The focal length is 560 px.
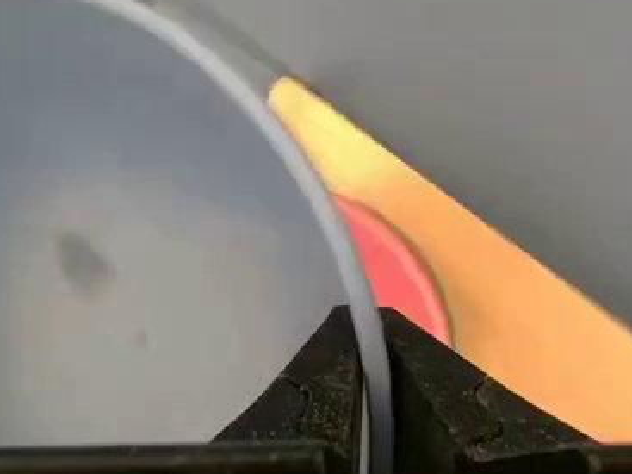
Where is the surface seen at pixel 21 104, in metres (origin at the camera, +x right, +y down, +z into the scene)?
(-0.066, -0.030, 0.124)

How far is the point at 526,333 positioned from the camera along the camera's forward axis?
0.297 m

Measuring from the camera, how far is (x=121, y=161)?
131mm

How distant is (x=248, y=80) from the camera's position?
15.94 inches

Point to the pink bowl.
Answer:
[388,271]

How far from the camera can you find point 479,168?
353 mm

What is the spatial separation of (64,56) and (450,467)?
105 mm

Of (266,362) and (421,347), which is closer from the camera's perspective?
(421,347)

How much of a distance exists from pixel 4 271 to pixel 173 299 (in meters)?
0.046

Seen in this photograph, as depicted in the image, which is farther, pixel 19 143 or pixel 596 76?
pixel 596 76

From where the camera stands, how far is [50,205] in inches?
5.48

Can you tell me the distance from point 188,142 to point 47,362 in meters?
0.077

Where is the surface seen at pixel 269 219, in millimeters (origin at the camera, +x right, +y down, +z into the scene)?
(-10, -4, 123)

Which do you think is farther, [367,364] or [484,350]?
[484,350]

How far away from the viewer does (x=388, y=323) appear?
0.316ft

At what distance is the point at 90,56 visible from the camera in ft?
0.370

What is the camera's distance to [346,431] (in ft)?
0.205
